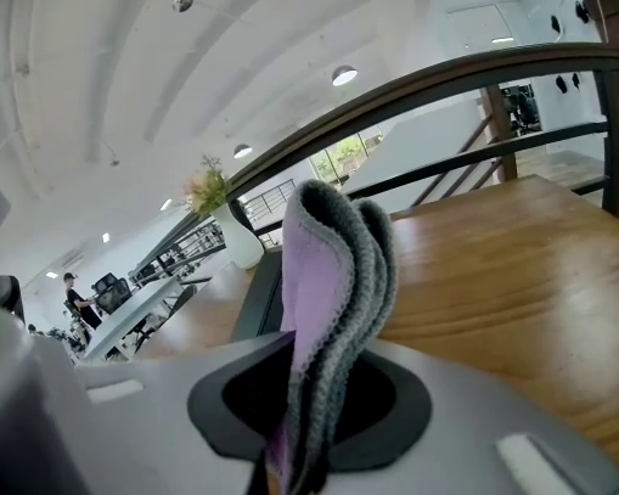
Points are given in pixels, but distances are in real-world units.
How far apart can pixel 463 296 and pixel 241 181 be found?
74.2 centimetres

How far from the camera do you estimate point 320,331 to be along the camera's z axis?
0.071m

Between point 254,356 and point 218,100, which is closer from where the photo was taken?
point 254,356

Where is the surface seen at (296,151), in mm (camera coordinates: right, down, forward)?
(-44, -309, 556)

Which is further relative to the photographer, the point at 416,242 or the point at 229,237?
the point at 229,237

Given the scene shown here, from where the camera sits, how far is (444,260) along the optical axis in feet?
0.780

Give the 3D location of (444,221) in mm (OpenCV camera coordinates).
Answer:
(267, -51, 316)

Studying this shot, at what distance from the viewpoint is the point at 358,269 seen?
0.075 meters

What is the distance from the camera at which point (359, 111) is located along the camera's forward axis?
1.385ft

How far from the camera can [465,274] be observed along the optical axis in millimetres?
197

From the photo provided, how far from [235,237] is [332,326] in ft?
1.778

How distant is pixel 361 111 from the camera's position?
16.55 inches

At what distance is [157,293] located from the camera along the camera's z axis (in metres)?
1.116

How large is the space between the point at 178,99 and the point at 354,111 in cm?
521.6

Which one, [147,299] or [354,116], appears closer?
[354,116]

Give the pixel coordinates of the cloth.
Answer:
(335,288)

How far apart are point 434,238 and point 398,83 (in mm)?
413

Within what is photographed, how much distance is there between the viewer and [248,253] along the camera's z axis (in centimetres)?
56.3
